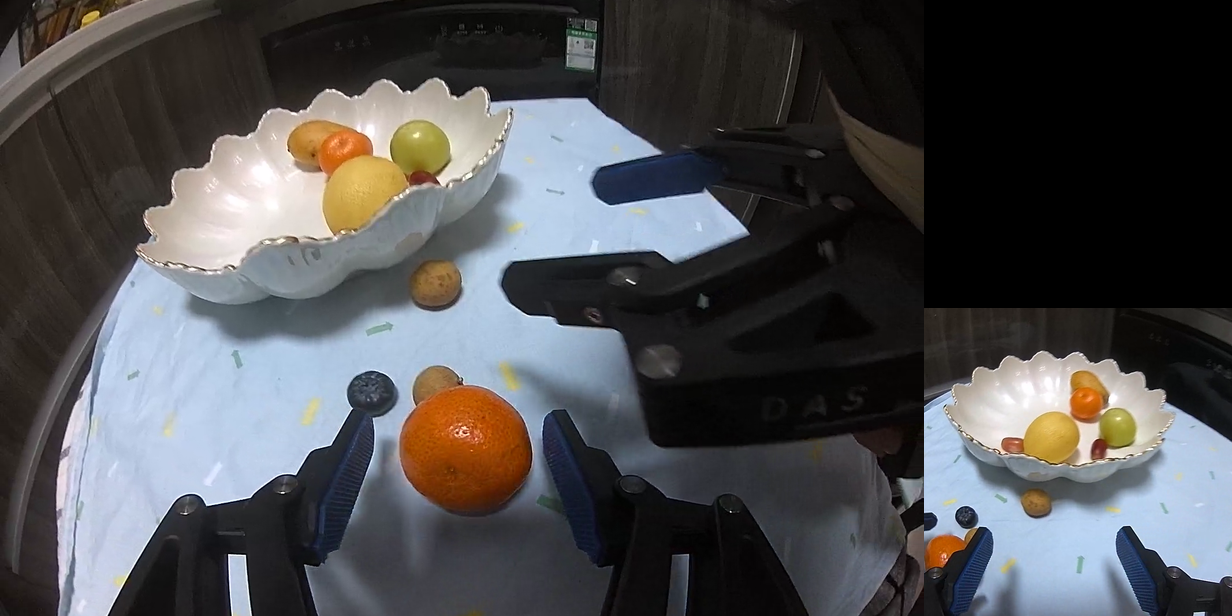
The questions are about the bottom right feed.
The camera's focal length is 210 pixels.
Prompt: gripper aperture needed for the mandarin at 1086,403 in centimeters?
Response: 5

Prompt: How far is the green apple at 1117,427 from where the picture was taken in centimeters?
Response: 24

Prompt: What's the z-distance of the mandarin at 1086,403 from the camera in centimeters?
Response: 27

